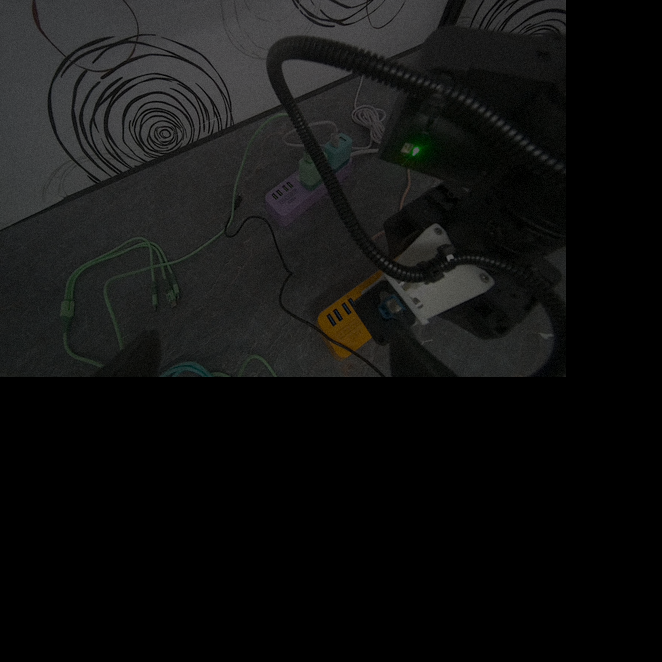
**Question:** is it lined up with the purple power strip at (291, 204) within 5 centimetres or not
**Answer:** no

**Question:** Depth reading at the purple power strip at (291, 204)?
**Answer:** ~37.2 centimetres

